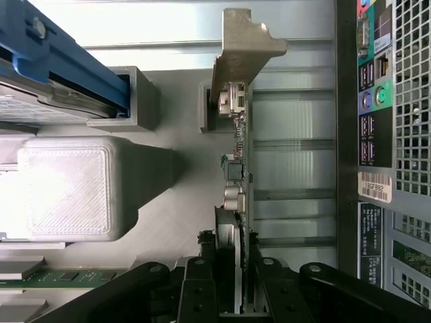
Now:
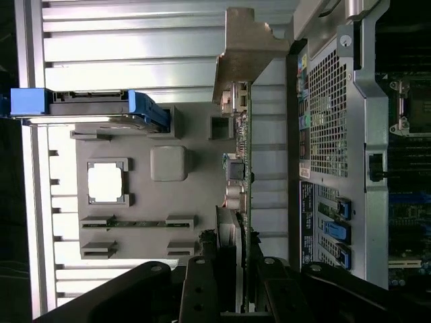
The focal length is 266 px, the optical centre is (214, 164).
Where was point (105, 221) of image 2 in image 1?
[19, 275]
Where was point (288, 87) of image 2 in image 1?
[340, 41]
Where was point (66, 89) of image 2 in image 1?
out of view
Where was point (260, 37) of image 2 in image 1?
moved
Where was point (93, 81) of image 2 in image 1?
hidden
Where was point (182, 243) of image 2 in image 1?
hidden
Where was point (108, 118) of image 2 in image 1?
out of view
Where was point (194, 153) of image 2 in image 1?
[178, 154]
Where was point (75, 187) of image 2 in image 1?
out of view
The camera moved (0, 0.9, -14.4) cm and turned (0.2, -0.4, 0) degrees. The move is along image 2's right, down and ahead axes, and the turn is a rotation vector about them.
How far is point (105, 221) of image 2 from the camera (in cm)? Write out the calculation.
In image 1: (19, 275)
Lens distortion: small
With the camera's turn undone = (19, 275) rotated by (-0.2, 0.4, 0) degrees = (22, 276)
Parallax in x = 22 - 105 = -83 px
Pixels from centre = 22 - 214 = -192 px
Depth = (focal length * move right - pixels from centre * move ahead) / parallax = (266 * 0 - (-192) * (-14.4)) / (-83) = (0 - 2764.8) / (-83) = -2764.8 / (-83) = 33.3 cm
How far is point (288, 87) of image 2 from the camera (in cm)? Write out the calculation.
In image 1: (340, 41)
Lens distortion: small
With the camera's turn undone = (340, 41) rotated by (-0.2, 0.4, 0) degrees = (342, 42)
Parallax in x = 342 - 288 = 54 px
Pixels from centre = 342 - 214 = 128 px
Depth = (focal length * move right - pixels from centre * move ahead) / parallax = (266 * 0 - 128 * (-14.4)) / 54 = (0 - (-1843.2)) / 54 = 1843.2 / 54 = 34.1 cm
